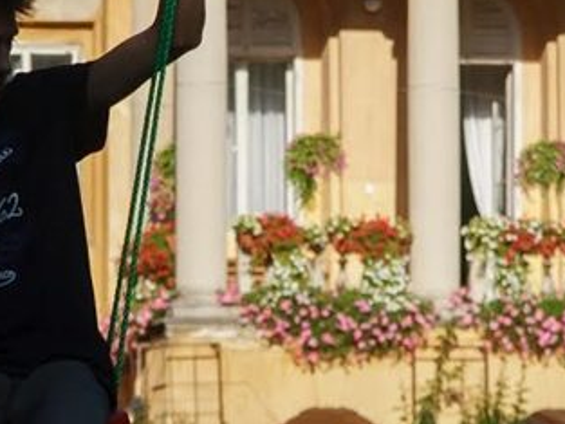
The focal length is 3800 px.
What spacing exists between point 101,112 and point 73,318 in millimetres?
490

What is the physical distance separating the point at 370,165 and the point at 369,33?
43.9 inches

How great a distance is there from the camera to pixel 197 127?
29249 mm

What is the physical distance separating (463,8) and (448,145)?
288cm

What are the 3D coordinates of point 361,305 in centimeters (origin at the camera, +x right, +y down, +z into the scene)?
(61, 72, 2910)

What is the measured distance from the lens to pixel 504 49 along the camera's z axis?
105 feet

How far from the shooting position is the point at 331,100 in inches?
1246

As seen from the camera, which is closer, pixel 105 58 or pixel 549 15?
pixel 105 58

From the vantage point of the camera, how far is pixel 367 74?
104 ft

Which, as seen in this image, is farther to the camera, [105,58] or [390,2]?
[390,2]

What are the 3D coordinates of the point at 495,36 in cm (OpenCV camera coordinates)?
(180, -148, 3215)

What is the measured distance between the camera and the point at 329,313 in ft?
95.4

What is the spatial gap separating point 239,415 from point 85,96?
21.2 meters

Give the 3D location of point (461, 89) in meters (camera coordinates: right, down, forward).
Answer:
(1.51, -1.04, 32.09)

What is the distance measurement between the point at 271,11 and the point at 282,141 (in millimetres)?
1092

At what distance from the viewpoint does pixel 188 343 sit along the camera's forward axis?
29.0 m

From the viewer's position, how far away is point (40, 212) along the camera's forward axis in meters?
7.67

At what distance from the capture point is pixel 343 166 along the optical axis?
103ft

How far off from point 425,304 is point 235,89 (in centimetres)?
352

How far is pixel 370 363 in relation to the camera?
2922 cm

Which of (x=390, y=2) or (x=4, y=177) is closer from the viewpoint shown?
(x=4, y=177)
